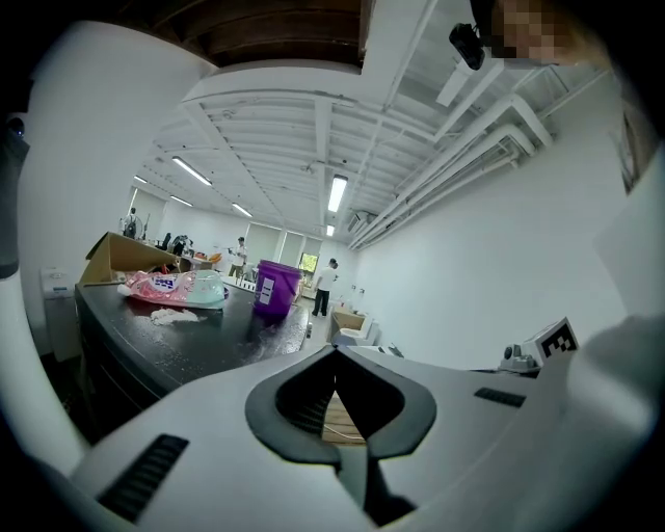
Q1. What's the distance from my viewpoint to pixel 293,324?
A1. Estimated at 45 cm.

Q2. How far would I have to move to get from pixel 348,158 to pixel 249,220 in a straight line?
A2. Roughly 351 cm.

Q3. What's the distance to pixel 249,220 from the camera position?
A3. 422 cm, roughly.

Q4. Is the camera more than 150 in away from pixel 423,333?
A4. no

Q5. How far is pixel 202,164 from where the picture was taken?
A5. Somewhere near 243 cm.

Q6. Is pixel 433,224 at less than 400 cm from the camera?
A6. yes

